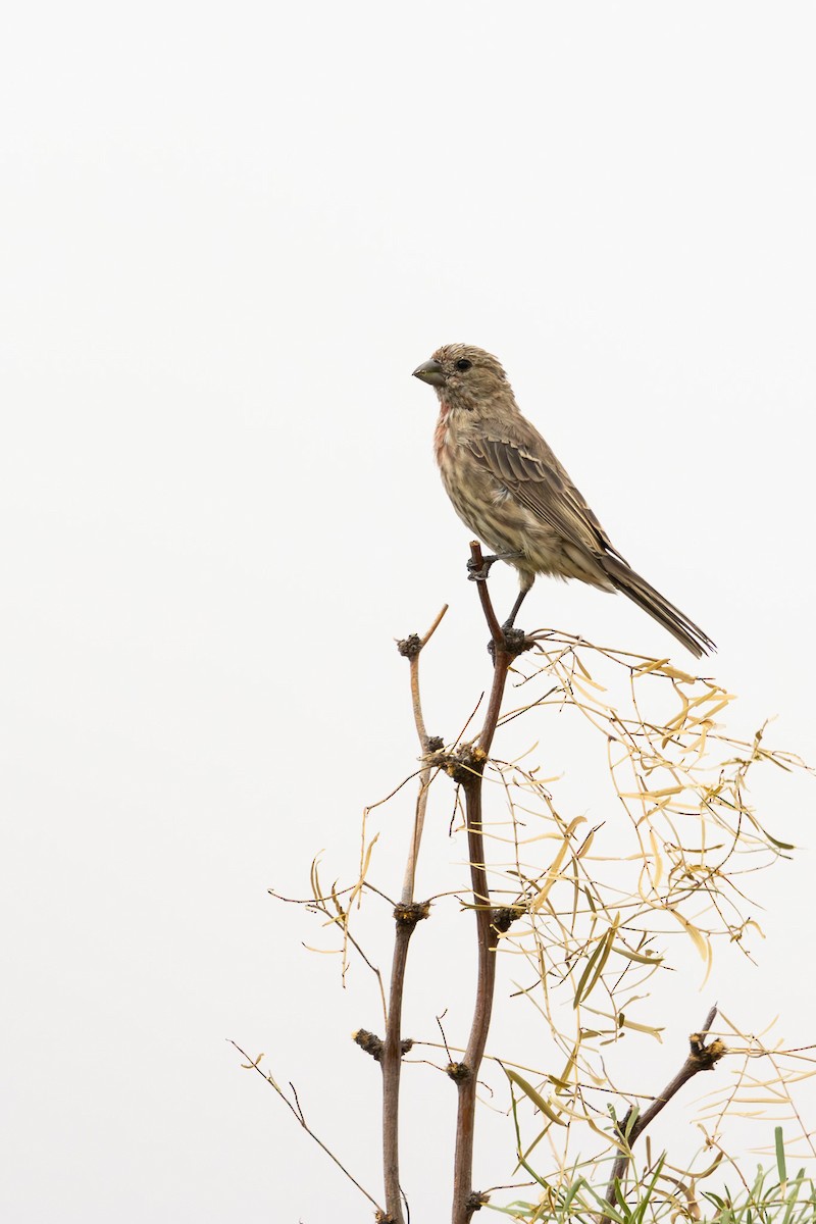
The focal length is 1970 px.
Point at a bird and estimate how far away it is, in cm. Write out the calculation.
Pixel: (526, 491)
Edge pixels: (421, 366), (698, 657)
Span in the image = √((698 − 421)² + (657 − 366)²) = 402 px
Physical span ≈ 13.5 cm
Depth = focal length × physical span / span in the image = 1970 × 13.5 / 402 = 66.2 cm
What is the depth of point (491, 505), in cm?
65.7
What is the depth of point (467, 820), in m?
0.451
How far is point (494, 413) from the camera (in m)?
0.684
